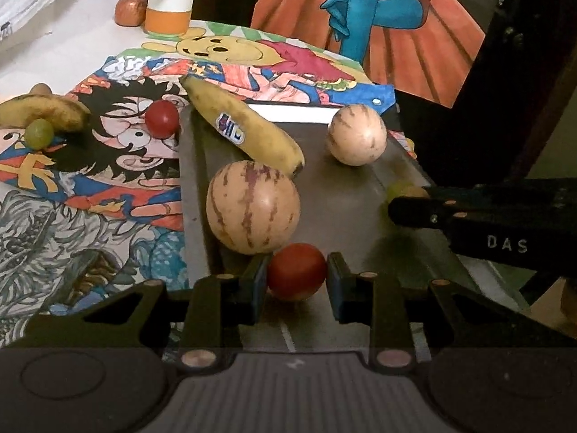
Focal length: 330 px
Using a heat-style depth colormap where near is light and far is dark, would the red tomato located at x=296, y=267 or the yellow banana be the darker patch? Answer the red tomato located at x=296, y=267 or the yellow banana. The yellow banana
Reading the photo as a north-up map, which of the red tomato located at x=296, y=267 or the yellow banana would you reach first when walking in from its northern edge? The yellow banana
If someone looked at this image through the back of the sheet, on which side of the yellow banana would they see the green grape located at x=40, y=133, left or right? Right
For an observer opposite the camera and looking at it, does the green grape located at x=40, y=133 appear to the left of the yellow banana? No
